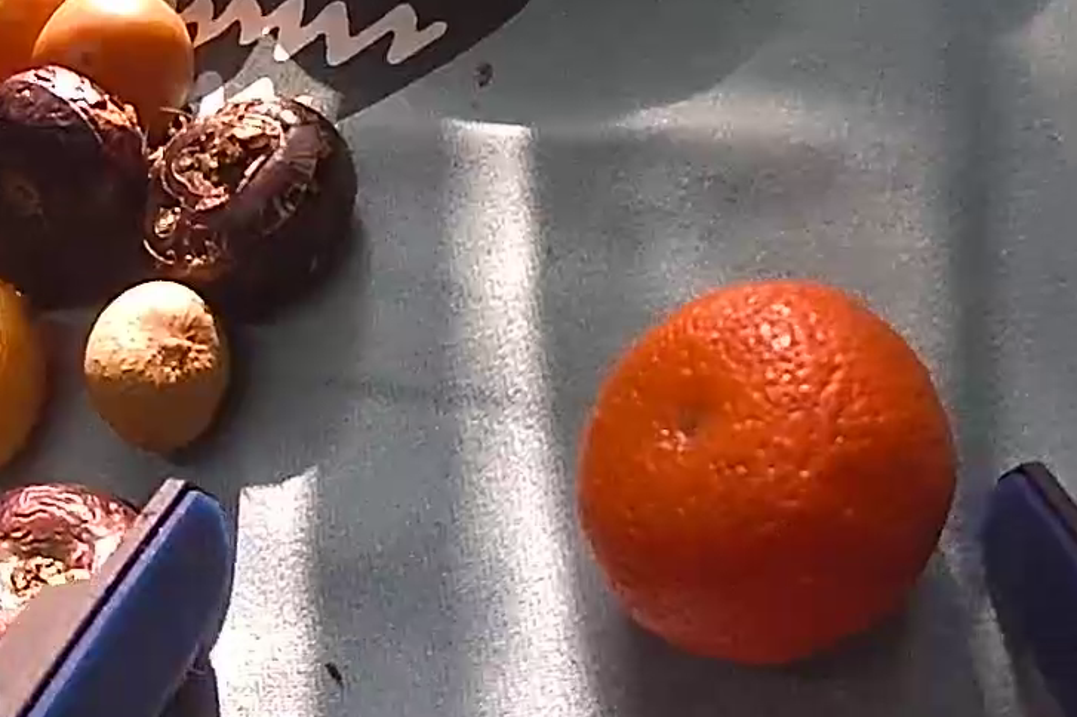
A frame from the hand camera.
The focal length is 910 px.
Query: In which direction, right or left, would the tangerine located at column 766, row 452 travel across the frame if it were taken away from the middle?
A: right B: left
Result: A: right
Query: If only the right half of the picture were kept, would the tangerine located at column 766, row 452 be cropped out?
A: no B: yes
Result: A: no
